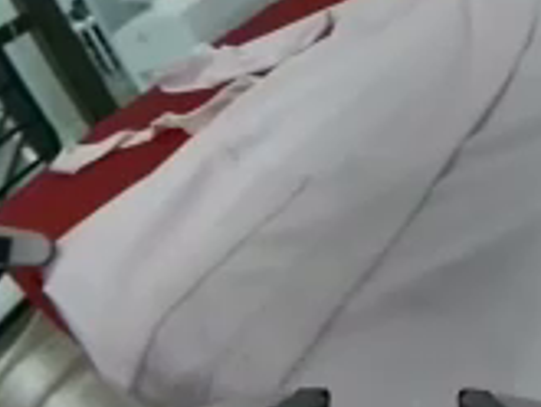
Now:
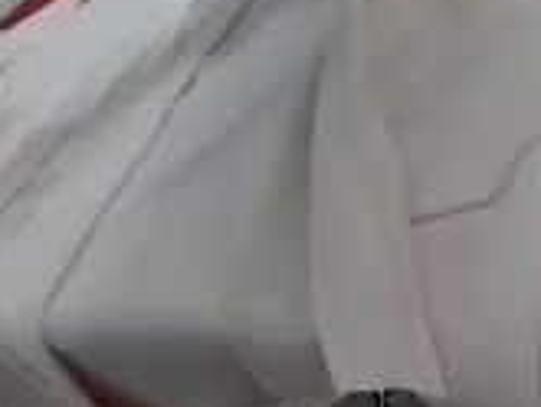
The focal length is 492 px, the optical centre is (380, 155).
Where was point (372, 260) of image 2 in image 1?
out of view
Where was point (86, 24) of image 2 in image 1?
[330, 61]
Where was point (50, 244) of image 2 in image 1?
[276, 320]
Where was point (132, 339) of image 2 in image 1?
out of view
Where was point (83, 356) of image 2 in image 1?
out of view
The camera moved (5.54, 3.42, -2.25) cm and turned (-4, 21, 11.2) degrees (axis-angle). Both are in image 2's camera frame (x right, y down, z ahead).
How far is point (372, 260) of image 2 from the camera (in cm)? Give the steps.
In image 1: out of view, so can't triangulate
Depth by eye ~ 15.2 cm
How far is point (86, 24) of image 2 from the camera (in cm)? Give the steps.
In image 1: (330, 61)
Lens distortion: too large to triangulate
Depth by eye ~ 44.2 cm
